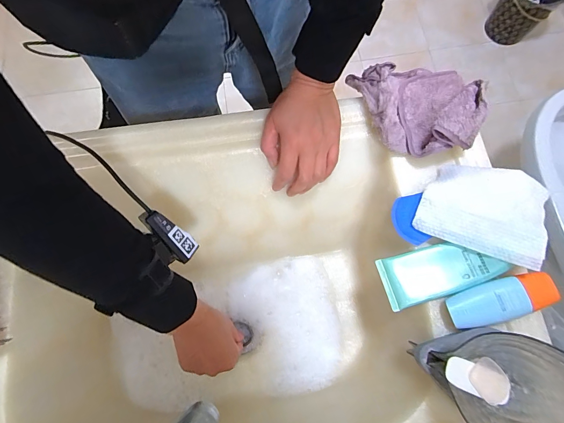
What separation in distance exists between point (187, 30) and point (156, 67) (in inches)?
4.05

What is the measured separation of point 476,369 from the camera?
0.298m

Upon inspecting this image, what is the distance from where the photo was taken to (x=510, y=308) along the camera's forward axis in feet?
1.084

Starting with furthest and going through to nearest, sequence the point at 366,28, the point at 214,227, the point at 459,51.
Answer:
the point at 459,51, the point at 214,227, the point at 366,28

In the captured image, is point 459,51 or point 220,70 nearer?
point 220,70

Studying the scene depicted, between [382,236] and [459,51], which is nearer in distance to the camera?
[382,236]

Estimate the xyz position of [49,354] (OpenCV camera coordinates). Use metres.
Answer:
(-0.287, 0.176, 0.396)

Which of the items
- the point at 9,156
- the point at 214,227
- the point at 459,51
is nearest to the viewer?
the point at 9,156

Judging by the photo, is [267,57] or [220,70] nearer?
[267,57]

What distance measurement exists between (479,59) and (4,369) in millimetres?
1804

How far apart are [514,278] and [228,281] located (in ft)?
1.228

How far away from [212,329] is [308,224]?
7.98 inches

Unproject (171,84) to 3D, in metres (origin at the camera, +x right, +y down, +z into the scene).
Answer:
(-0.175, -0.201, 0.508)

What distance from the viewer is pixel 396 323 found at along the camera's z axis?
0.415m

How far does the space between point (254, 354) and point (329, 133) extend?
339mm

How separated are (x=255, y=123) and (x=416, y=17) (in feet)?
5.152

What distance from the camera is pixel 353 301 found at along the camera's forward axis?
50.0cm

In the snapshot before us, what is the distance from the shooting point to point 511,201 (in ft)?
1.137

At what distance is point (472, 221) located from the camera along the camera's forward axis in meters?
0.352

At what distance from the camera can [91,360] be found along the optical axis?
43.7 centimetres

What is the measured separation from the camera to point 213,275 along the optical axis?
19.79 inches

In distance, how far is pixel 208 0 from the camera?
33.3 cm

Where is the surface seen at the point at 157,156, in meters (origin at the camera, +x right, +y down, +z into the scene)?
(-0.163, -0.072, 0.420)
